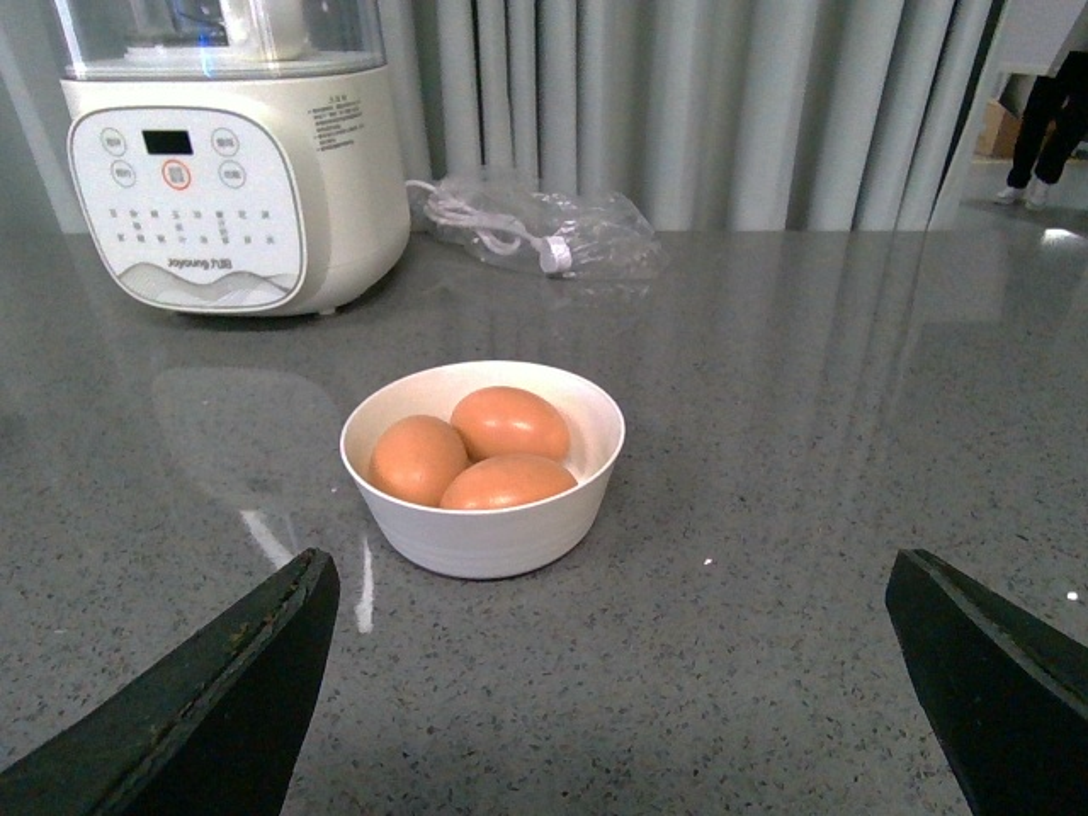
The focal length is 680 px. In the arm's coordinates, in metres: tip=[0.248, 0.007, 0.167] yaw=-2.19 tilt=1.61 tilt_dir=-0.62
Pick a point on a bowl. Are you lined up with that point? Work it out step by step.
Bowl: at (504, 543)
Where the gripper would land if lowered vertically: below the picture
Gap right in the picture ≈ -0.026 m
Gap up in the picture ≈ 0.120 m
Picture right, in the arm's axes = (cos(yaw), sin(yaw)) = (cos(-2.19), sin(-2.19)) = (-0.580, -0.814)
Picture up, in the arm's axes = (-sin(yaw), cos(yaw)) = (0.814, -0.580)
Move = gap right × picture right + gap up × picture up = -0.026 × (-0.580, -0.814) + 0.120 × (0.814, -0.580) = (0.113, -0.048) m
New position = tip + move = (0.248, 0.007) + (0.113, -0.048) = (0.361, -0.041) m
Distance to move = √(0.113² + (-0.048)²) = 0.123 m
Lined up (within 0.02 m)? 0.123 ≥ 0.02, so no
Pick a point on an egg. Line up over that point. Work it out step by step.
Egg: at (500, 420)
Where the gripper would land if lowered vertically: below the picture
Gap right in the picture ≈ -0.030 m
Gap up in the picture ≈ 0.189 m
Picture right, in the arm's axes = (cos(yaw), sin(yaw)) = (cos(-2.19), sin(-2.19)) = (-0.580, -0.814)
Picture up, in the arm's axes = (-sin(yaw), cos(yaw)) = (0.814, -0.580)
Move = gap right × picture right + gap up × picture up = -0.030 × (-0.580, -0.814) + 0.189 × (0.814, -0.580) = (0.171, -0.085) m
New position = tip + move = (0.248, 0.007) + (0.171, -0.085) = (0.419, -0.078) m
Distance to move = √(0.171² + (-0.085)²) = 0.191 m
Lined up before the move (within 0.02 m)? 0.191 ≥ 0.02, so no
